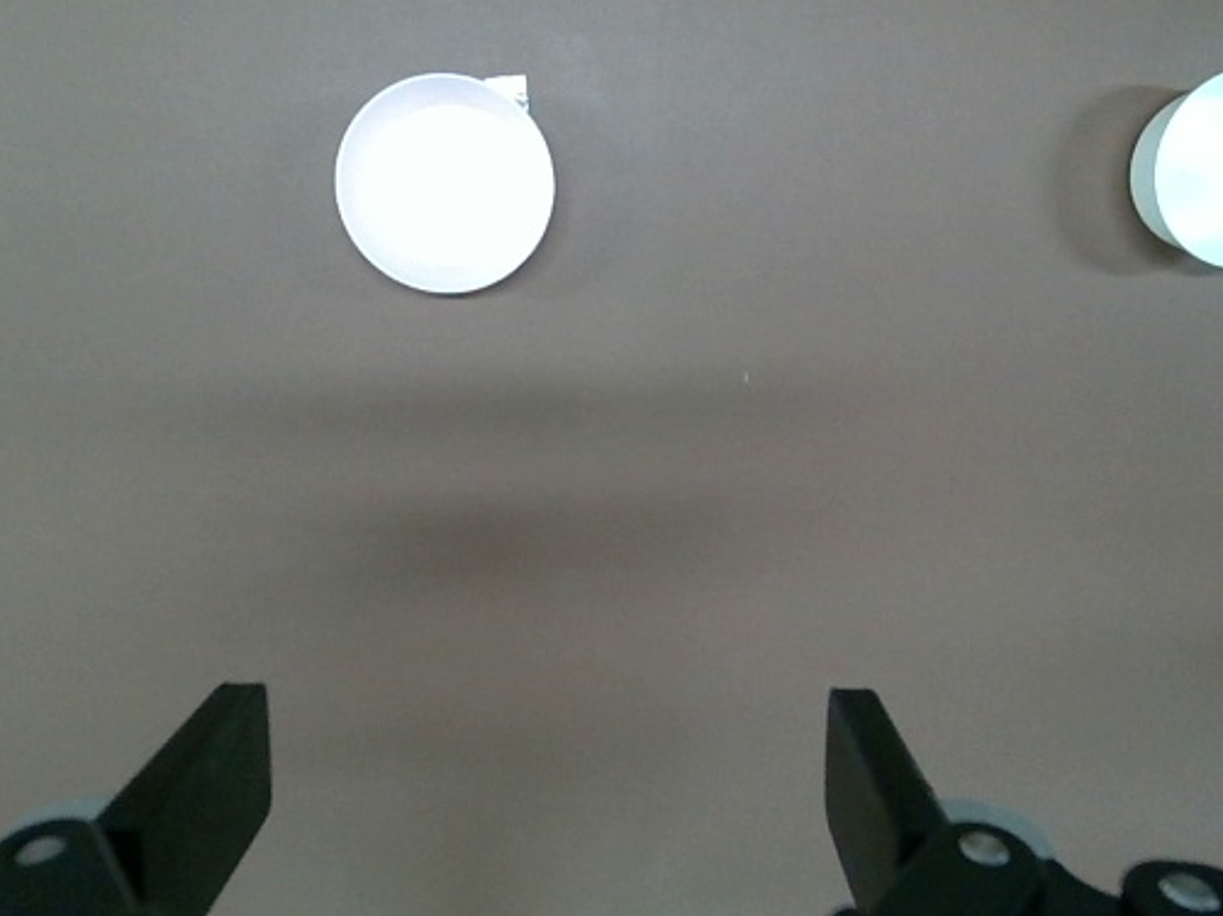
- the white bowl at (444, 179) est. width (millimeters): 121
